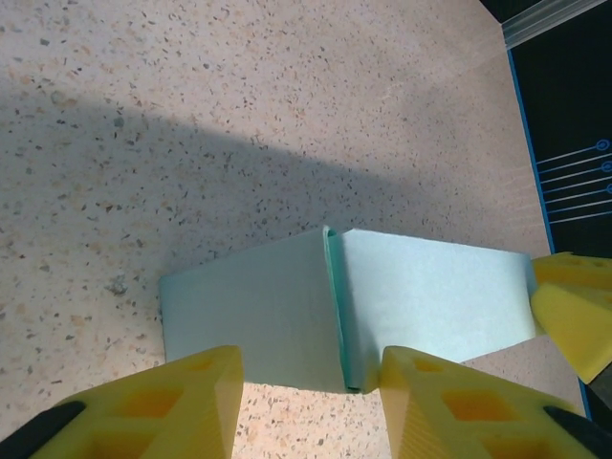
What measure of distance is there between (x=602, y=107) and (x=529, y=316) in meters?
0.629

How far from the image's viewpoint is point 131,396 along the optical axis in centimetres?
6.8

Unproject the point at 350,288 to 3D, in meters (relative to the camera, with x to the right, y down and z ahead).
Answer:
(0.012, 0.015, 0.097)

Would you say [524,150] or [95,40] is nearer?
[95,40]

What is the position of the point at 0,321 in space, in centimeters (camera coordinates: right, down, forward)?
(-10.2, 3.1, 12.3)

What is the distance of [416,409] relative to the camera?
0.065 m

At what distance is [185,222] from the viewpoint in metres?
0.175

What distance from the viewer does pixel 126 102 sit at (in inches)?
6.58

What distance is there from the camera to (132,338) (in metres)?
0.150

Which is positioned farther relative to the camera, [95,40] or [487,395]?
[95,40]

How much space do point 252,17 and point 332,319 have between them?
0.693 ft

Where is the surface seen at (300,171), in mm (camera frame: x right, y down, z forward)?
(-3, -36, 235)

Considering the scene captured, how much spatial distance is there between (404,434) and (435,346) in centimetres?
4.6

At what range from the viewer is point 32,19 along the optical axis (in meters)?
0.147

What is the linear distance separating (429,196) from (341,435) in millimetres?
222

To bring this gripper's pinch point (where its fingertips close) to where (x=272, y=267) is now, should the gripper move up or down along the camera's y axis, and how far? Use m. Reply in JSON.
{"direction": "up", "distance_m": 0.023}

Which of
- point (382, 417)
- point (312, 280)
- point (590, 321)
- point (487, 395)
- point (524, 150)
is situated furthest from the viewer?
point (524, 150)

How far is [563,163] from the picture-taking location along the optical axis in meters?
0.642

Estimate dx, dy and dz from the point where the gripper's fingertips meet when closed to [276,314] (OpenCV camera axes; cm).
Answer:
(-1.0, -0.9, 1.8)

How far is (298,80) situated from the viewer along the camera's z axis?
0.824 ft

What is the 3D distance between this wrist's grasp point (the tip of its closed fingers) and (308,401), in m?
0.127

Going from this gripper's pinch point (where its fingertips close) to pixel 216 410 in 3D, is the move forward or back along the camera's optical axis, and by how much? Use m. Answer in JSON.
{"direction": "back", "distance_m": 0.022}

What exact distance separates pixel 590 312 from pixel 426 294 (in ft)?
0.296

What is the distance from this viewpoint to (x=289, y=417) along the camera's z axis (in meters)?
0.194

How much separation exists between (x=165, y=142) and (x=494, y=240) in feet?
1.298

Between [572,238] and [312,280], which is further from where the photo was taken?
[572,238]

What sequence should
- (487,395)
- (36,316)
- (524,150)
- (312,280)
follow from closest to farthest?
(487,395), (312,280), (36,316), (524,150)
